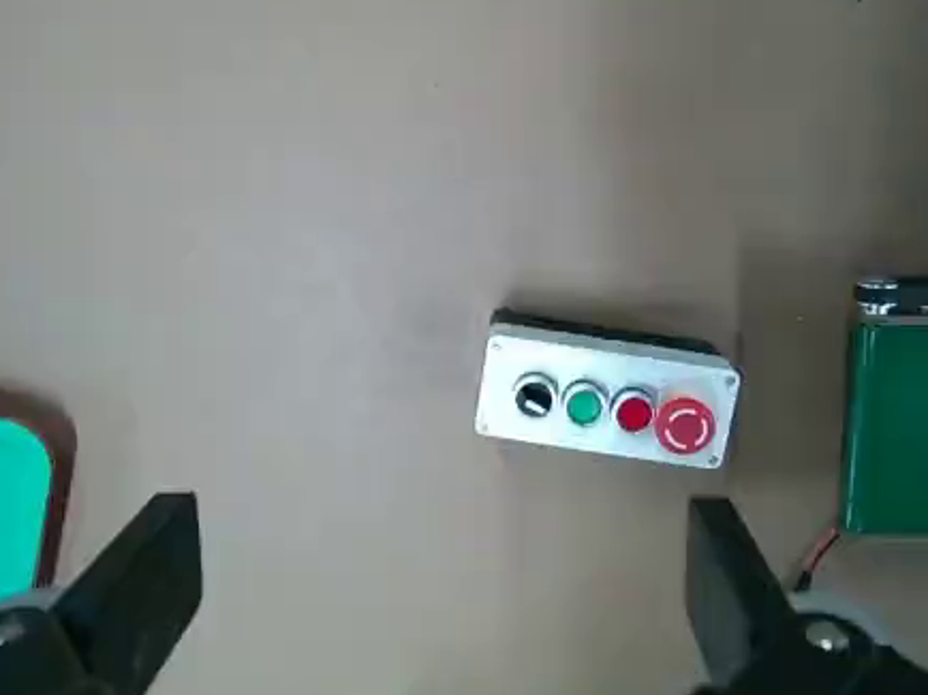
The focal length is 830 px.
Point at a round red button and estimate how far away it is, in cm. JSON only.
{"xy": [687, 426], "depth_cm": 53.7}
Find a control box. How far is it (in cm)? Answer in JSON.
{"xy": [563, 383], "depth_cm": 55.4}
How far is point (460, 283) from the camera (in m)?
0.613
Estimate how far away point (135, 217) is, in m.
0.607
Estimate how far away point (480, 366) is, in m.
0.623
